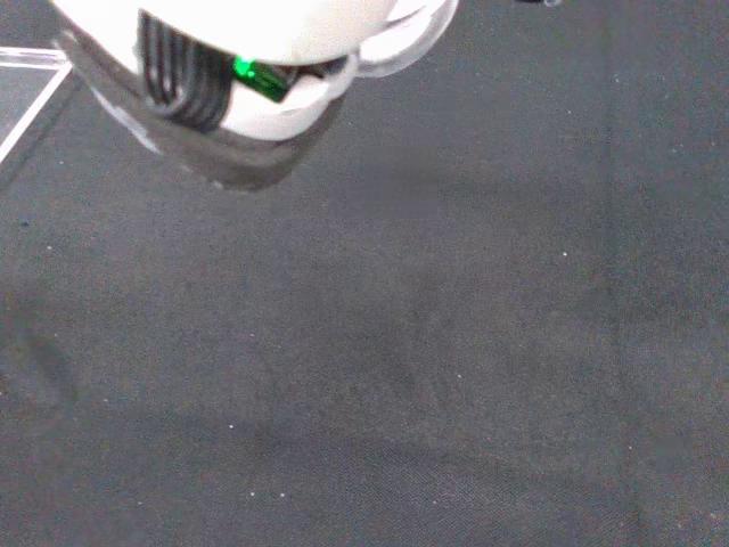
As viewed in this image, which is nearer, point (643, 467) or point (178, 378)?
point (643, 467)

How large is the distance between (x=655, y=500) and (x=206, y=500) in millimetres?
139

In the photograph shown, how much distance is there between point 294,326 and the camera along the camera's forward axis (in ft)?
0.862

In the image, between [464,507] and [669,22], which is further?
[669,22]

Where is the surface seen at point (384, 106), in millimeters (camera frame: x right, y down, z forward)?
(8, -82, 339)

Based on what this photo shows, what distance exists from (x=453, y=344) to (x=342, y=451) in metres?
0.056

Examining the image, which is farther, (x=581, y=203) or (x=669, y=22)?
(x=669, y=22)

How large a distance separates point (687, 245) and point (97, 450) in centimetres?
22.9

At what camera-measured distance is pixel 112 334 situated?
26.8cm

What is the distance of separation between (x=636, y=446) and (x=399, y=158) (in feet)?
0.519

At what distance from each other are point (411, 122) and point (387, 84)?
1.26 inches

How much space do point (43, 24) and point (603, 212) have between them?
0.332 metres

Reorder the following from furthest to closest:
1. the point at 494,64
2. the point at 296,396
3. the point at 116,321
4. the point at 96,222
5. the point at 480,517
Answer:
the point at 494,64 → the point at 96,222 → the point at 116,321 → the point at 296,396 → the point at 480,517

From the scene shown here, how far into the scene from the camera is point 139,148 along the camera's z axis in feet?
1.095

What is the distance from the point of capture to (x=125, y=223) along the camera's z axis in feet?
0.995

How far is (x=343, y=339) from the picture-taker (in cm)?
25.8

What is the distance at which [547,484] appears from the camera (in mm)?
218

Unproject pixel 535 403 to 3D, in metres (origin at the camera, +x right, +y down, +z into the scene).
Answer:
(0.057, 0.044, 0.235)

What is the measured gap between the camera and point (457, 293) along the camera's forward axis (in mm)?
266

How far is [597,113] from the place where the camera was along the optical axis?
32.3 cm

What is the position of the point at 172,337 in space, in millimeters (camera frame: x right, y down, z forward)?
(-74, 24, 264)

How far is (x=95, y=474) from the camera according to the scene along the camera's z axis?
23.3 centimetres

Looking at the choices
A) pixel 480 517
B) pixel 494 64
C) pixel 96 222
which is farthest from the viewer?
pixel 494 64
